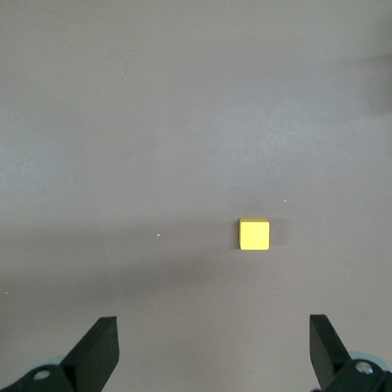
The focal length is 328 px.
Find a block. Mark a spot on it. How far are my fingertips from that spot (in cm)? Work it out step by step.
Where the fingertips would meet: pixel (214, 321), depth ≈ 16.4 cm
Block: pixel (254, 234), depth ≈ 57.5 cm
Forward = object depth − fingertip depth = 57.5 − 16.4 = 41.1 cm
Right of the fingertips ≈ 4.5 cm
Down from the fingertips ≈ -0.4 cm
Distance = √(forward² + right² + down²) = √(41.1² + 4.5² + (-0.4)²) = 41.3 cm
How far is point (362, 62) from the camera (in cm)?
58.1
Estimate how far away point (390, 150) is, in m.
0.60
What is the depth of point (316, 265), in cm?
62.1
